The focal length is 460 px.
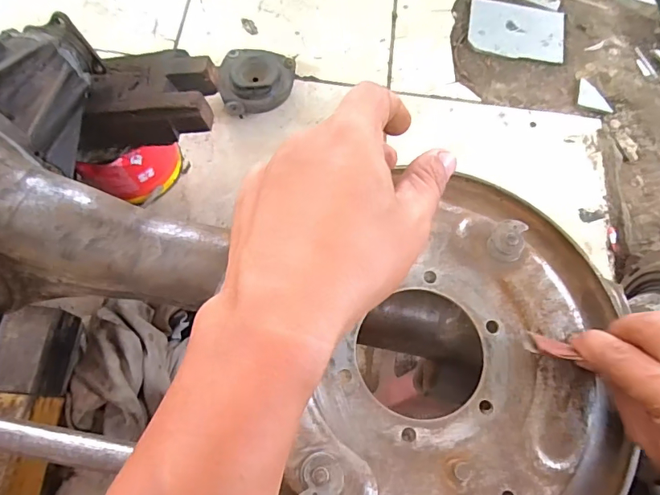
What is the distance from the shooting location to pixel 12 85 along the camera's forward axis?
44.7 centimetres

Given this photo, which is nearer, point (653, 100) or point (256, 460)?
point (256, 460)

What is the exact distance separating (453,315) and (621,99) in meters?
0.761

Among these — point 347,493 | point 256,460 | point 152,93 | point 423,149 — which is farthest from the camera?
point 423,149

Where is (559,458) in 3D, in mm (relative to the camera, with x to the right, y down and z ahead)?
(151, 139, 303)

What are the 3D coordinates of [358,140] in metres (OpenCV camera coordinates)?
(0.011, -0.043, 0.186)

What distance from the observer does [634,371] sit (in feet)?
0.840

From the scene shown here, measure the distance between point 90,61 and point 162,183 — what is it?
0.217m

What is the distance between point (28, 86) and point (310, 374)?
0.476 m

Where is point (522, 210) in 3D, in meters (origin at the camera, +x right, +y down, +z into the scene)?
(0.161, -0.031, 0.384)

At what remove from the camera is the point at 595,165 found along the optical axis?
32.21 inches

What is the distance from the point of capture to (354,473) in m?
0.298

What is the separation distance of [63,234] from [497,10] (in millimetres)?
901

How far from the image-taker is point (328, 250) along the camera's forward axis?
0.170 metres

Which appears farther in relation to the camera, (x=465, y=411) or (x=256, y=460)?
(x=465, y=411)

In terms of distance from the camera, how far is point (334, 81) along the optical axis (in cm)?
85.2

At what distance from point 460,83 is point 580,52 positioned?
26.5 cm

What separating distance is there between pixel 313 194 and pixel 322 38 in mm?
798

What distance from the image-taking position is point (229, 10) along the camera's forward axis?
882 millimetres

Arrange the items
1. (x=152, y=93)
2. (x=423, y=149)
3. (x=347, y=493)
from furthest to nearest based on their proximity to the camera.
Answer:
1. (x=423, y=149)
2. (x=152, y=93)
3. (x=347, y=493)

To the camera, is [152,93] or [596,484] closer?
[596,484]

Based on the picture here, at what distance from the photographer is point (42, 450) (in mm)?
310

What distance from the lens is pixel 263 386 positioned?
0.148 meters
